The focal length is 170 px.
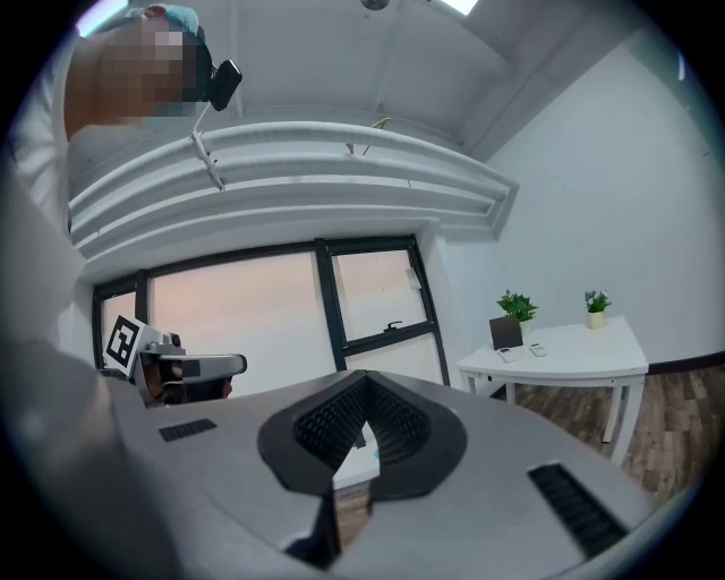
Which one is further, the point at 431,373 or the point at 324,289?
the point at 431,373

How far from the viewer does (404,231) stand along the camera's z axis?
1.553 m

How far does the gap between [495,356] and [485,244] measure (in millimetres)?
1398

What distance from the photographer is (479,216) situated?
172.9cm

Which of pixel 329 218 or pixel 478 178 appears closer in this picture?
pixel 329 218

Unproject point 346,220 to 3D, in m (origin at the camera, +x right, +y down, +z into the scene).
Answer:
(-0.136, -0.493, 1.166)

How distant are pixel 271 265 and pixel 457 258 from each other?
156.9 cm

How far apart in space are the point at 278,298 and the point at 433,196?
159.7 centimetres

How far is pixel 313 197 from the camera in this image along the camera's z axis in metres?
1.144

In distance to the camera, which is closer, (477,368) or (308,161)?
(477,368)

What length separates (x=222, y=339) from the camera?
39.98 inches

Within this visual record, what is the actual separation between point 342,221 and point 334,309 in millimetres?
645

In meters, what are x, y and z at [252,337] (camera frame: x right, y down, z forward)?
(-0.814, 0.339, 1.087)

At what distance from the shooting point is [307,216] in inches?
42.45

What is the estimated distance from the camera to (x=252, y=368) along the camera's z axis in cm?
103.6

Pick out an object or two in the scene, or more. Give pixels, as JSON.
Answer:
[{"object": "table", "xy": [566, 360]}]

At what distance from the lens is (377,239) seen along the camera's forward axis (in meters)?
1.518

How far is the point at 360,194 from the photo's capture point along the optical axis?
4.077 feet
